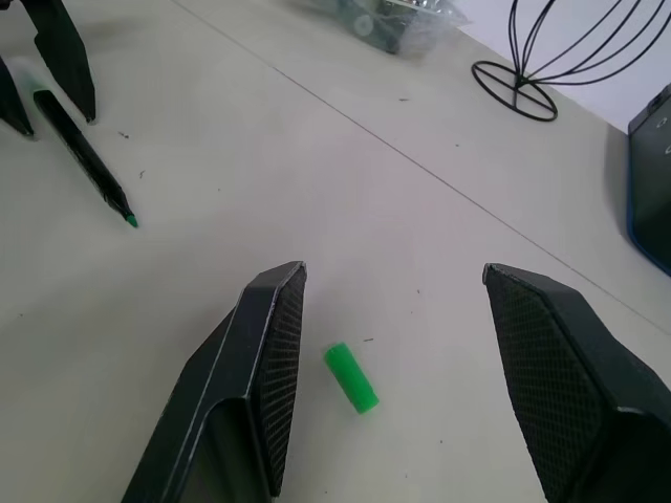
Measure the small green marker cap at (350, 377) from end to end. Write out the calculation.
Physical span ≈ 3.1 cm
Endpoints: (332, 347), (370, 408)
Span in pixels = √((370 − 332)² + (408 − 347)²) = 72 px
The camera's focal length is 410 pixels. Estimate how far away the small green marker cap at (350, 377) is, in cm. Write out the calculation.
Distance from the camera = focal length × physical span / span in pixels = 410 × 3.1 / 72 = 17.7 cm
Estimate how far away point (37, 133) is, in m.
0.214
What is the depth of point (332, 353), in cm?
18.6
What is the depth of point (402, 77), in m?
0.431
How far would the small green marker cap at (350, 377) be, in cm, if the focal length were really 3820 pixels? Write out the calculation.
Distance from the camera = focal length × physical span / span in pixels = 3820 × 3.1 / 72 = 164.5 cm
